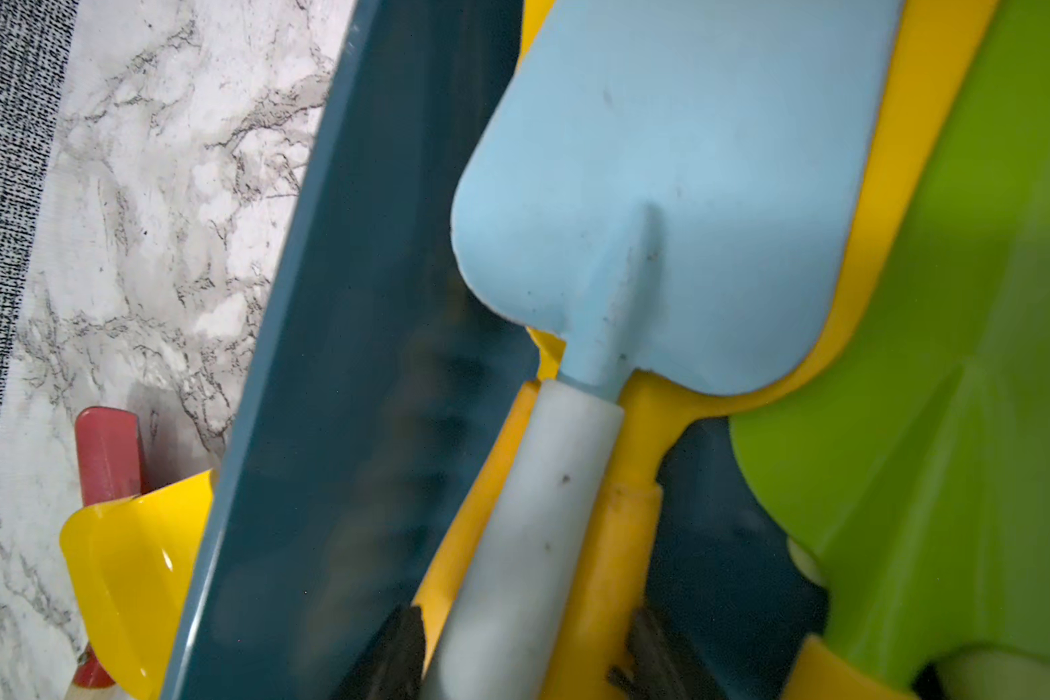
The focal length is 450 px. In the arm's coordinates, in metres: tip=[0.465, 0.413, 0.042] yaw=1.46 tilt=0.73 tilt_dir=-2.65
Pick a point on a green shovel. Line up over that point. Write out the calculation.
Green shovel: pixel (1015, 337)
Going straight down, the gripper lands at: (529, 635)
Offset right in the image ≈ 0.080 m
Offset up in the image ≈ 0.053 m
Image right, in the arm's axes = (cos(yaw), sin(yaw)) = (cos(1.46), sin(1.46)) = (0.111, 0.994)
Image up, in the arm's axes = (-sin(yaw), cos(yaw)) = (-0.994, 0.111)
Move = offset right × image right + offset up × image up = 0.080 × (0.111, 0.994) + 0.053 × (-0.994, 0.111) = (-0.044, 0.085) m
Goal = tip + move = (0.465, 0.413) + (-0.044, 0.085) = (0.421, 0.498) m
Distance to move = √((-0.044)² + 0.085²) = 0.096 m
Lined up before moving (within 0.02 m)? 0.096 ≥ 0.02, so no
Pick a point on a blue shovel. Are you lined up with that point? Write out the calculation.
Blue shovel: pixel (666, 196)
Going straight down, the gripper lands at: (529, 635)
Offset right in the image ≈ 0.033 m
Offset up in the image ≈ 0.078 m
Image right, in the arm's axes = (cos(yaw), sin(yaw)) = (cos(1.46), sin(1.46)) = (0.111, 0.994)
Image up, in the arm's axes = (-sin(yaw), cos(yaw)) = (-0.994, 0.111)
Move = offset right × image right + offset up × image up = 0.033 × (0.111, 0.994) + 0.078 × (-0.994, 0.111) = (-0.074, 0.041) m
Goal = tip + move = (0.465, 0.413) + (-0.074, 0.041) = (0.391, 0.454) m
Distance to move = √((-0.074)² + 0.041²) = 0.085 m
Lined up (within 0.02 m)? 0.085 ≥ 0.02, so no
